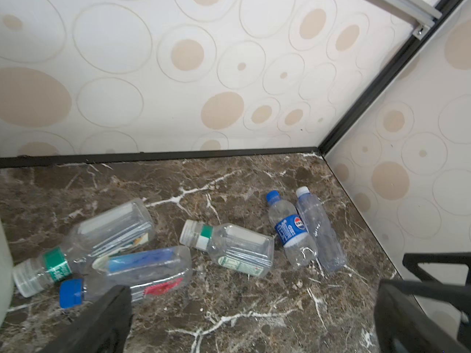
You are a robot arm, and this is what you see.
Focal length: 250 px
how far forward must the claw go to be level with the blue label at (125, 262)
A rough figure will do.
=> 7 inches
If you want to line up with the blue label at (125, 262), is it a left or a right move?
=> left
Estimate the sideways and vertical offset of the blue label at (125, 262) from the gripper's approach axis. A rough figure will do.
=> 7 inches to the left, then 7 inches down
